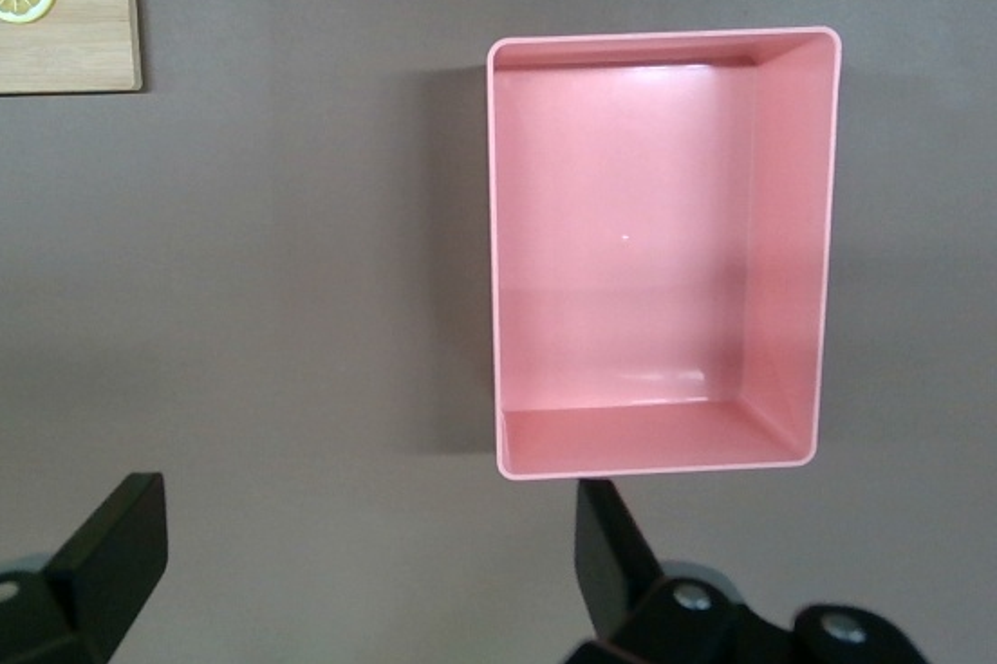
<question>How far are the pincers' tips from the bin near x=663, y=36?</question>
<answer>About 40.2 cm.</answer>
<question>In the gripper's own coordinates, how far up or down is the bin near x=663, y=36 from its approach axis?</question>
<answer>15.9 cm up.</answer>
